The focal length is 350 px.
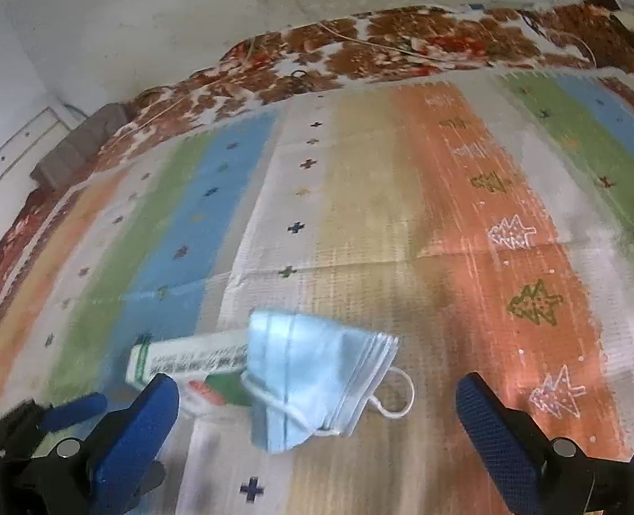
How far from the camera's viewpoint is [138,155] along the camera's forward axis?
71.9cm

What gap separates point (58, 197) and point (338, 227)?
905mm

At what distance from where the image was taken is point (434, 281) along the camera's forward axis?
0.25m

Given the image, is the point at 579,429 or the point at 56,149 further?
the point at 56,149

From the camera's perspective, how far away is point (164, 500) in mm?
177

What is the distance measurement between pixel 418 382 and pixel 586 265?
165 mm

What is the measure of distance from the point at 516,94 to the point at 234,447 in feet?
1.90

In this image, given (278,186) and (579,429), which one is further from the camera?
(278,186)

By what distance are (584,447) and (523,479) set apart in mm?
137

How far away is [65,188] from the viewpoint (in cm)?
80.4

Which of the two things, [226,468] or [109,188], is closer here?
[226,468]

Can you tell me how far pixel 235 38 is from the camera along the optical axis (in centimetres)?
87.4

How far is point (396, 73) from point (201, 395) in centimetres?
63.8

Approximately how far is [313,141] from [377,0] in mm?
637

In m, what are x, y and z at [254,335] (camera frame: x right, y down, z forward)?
(-0.028, 0.034, 0.149)

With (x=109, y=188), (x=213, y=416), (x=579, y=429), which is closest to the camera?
(x=579, y=429)

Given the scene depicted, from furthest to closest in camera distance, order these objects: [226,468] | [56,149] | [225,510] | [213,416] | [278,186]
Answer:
[56,149] > [278,186] > [213,416] > [226,468] > [225,510]

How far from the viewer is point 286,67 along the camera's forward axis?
0.76m

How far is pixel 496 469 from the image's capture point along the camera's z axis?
0.241 feet

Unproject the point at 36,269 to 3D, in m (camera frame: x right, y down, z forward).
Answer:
(-0.553, 0.013, 0.518)

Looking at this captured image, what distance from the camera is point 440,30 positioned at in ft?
2.12

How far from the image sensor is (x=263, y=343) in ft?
0.49

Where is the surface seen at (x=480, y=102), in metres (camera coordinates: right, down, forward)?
(0.238, -0.231, 0.432)
